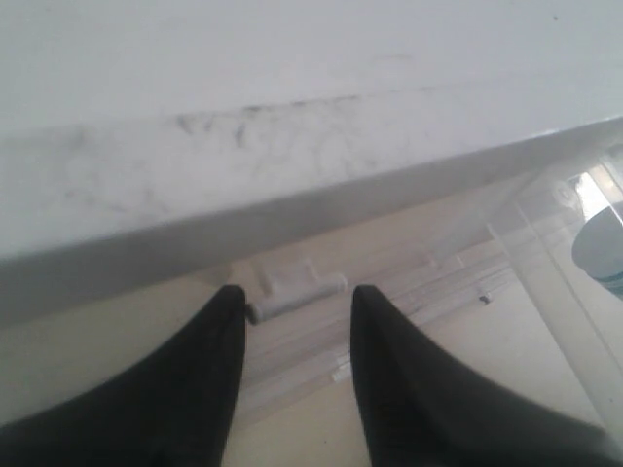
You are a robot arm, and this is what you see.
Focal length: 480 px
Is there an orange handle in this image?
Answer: No
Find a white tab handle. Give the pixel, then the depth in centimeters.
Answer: (x=291, y=291), 12.1 centimetres
